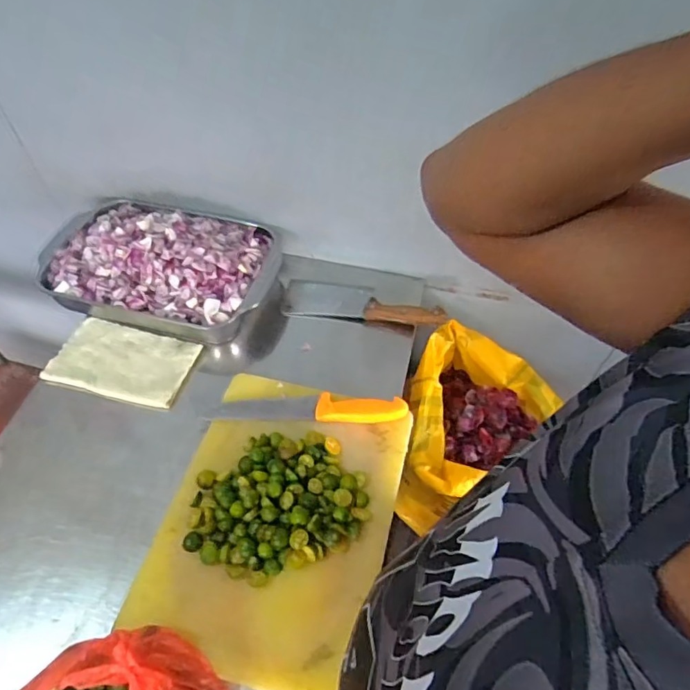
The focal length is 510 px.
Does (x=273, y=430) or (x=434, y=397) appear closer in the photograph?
(x=273, y=430)

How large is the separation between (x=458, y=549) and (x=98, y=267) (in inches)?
32.73

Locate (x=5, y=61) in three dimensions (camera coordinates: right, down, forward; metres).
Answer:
(-0.554, -0.464, 0.829)

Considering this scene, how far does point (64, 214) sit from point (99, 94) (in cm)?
36.9

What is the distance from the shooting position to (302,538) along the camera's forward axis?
26.14 inches

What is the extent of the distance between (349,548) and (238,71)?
70.4 cm

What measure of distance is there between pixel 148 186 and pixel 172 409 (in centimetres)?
45.8

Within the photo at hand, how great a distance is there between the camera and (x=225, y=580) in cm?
65.6

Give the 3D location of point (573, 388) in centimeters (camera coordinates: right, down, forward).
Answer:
(47.7, 9.1, 106.1)

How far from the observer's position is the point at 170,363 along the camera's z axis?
87.8 centimetres

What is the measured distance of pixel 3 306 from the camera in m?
1.530

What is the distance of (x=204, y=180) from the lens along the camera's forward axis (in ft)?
3.126

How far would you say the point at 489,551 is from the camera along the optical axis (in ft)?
0.893

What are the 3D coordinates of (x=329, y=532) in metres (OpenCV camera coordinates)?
(-0.020, 0.249, 0.675)

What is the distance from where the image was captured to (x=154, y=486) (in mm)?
753

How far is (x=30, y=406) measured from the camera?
83.1cm

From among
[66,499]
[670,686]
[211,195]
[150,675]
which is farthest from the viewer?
[211,195]

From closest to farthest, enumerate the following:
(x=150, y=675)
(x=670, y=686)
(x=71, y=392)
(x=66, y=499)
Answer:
(x=670, y=686) < (x=150, y=675) < (x=66, y=499) < (x=71, y=392)

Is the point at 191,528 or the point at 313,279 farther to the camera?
the point at 313,279

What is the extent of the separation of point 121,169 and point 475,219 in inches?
32.44

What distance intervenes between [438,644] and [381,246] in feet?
2.740

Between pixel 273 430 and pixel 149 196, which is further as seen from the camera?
pixel 149 196

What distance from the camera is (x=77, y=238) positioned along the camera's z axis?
94.5 centimetres
